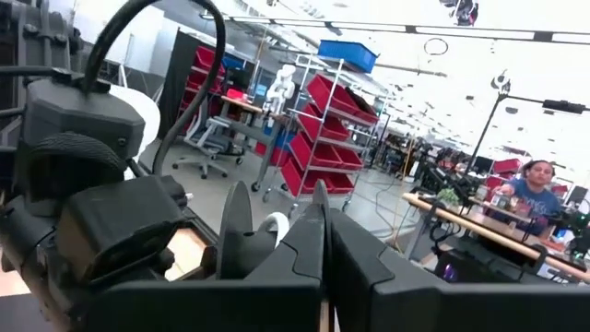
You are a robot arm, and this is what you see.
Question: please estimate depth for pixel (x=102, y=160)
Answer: 0.18 meters

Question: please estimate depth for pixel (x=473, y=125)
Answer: 4.90 meters

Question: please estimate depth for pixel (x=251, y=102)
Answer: 4.05 meters

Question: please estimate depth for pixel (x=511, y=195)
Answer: 2.08 meters

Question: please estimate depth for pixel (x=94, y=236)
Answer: 0.14 meters

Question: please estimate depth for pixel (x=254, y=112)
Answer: 3.89 meters

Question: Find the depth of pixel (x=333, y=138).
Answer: 3.32 meters

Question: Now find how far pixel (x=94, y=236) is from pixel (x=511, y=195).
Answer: 2.52 meters

